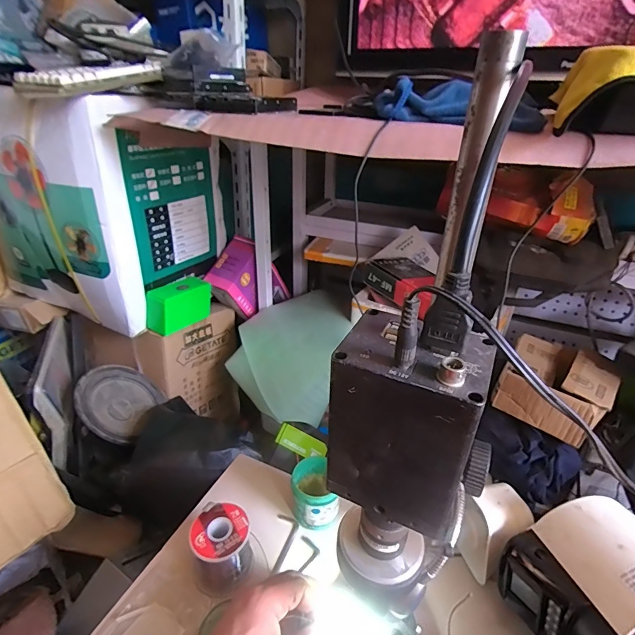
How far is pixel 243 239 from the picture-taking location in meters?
1.071

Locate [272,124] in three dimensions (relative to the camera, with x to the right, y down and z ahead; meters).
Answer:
(-0.069, -0.298, 0.602)

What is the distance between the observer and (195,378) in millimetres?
1032

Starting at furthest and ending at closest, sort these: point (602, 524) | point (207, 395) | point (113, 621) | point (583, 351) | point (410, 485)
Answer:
point (207, 395) > point (583, 351) > point (113, 621) > point (602, 524) > point (410, 485)

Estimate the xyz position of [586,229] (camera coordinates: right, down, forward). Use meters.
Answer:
(0.601, -0.196, 0.870)

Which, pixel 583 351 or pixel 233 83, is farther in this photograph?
pixel 583 351

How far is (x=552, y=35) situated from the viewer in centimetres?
82.3

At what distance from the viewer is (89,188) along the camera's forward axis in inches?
28.45

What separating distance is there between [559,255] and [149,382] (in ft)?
3.290

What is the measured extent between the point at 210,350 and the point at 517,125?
84.8 centimetres

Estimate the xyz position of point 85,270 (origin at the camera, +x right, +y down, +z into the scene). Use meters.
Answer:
(-0.498, -0.102, 0.839)

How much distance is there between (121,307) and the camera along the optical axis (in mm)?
876

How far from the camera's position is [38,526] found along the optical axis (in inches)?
23.72

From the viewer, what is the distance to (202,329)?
40.02 inches

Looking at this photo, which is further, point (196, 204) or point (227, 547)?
point (196, 204)

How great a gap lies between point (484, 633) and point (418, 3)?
114.6 cm

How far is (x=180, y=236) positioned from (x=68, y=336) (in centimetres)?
41.4

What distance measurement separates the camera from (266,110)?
24.98 inches

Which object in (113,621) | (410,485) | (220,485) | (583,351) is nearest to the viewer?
(410,485)

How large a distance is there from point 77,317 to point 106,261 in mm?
348

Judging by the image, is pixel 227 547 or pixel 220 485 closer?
pixel 227 547

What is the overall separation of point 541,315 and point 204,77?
1.131 meters

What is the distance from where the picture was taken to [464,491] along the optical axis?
326 millimetres
